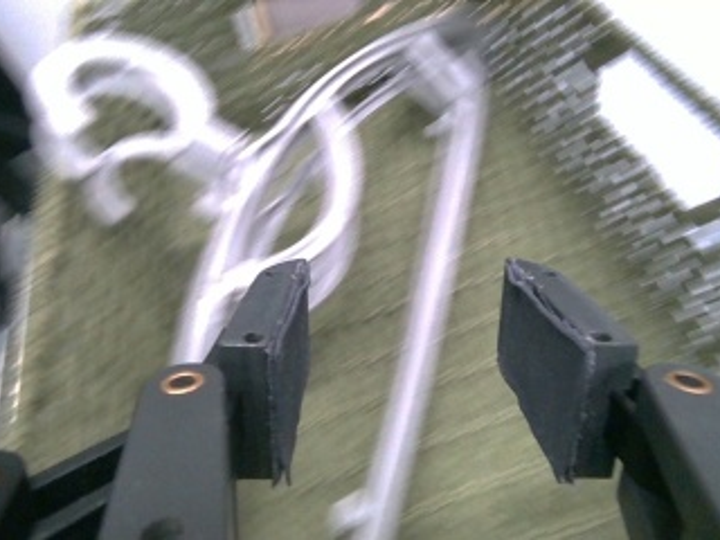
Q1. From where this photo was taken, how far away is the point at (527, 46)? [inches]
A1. 11.8 in, roughly.

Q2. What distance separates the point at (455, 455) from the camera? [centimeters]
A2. It's 22.7 cm away.

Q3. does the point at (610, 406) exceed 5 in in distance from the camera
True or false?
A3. false

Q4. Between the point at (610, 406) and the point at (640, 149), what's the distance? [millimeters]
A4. Straight line: 196 mm.

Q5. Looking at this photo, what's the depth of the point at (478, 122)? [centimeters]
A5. Its depth is about 33.8 cm.

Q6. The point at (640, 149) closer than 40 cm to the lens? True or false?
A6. true

